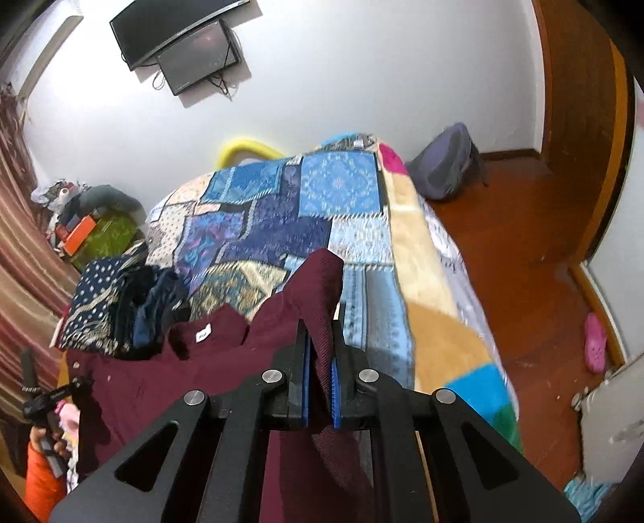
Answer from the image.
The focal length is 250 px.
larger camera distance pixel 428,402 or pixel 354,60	pixel 354,60
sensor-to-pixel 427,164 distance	1.15 metres
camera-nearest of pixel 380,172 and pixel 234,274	pixel 234,274
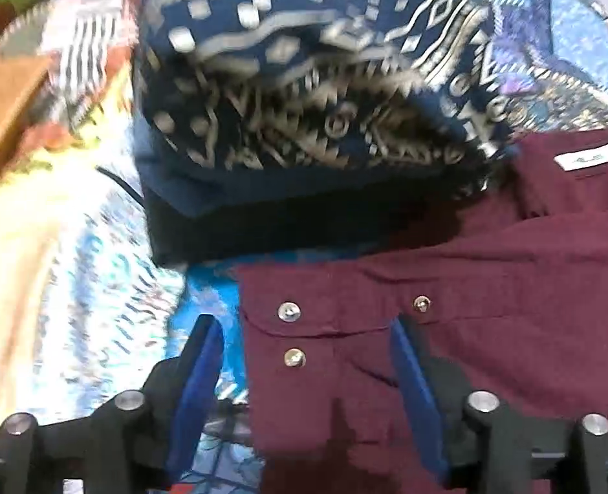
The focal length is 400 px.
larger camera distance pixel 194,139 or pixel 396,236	pixel 396,236
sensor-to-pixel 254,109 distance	0.17 metres
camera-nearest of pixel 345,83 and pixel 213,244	pixel 345,83
